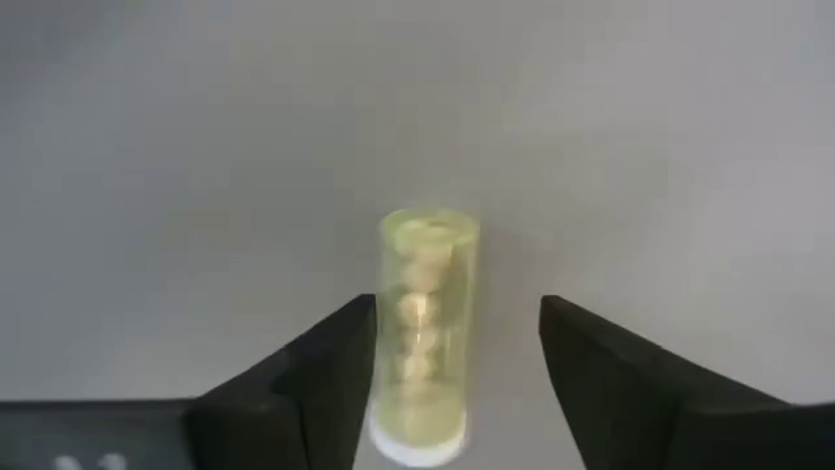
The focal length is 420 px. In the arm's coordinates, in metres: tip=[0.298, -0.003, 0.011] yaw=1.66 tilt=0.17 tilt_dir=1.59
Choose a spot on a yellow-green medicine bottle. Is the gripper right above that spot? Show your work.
Yellow-green medicine bottle: at (424, 325)
Spot straight below the gripper: (451, 295)
Offset right in the image ≈ -0.009 m
Offset up in the image ≈ -0.008 m
Image right, in the arm's axes = (cos(yaw), sin(yaw)) = (cos(1.66), sin(1.66)) = (-0.089, 0.996)
Image up, in the arm's axes = (-sin(yaw), cos(yaw)) = (-0.996, -0.089)
Move = offset right × image right + offset up × image up = -0.009 × (-0.089, 0.996) + (-0.008) × (-0.996, -0.089) = (0.009, -0.008) m
Goal = tip + move = (0.298, -0.003) + (0.009, -0.008) = (0.307, -0.011) m
Distance to move = √(0.009² + (-0.008)²) = 0.012 m
Lined up (within 0.02 m)? 0.012 < 0.02, so yes
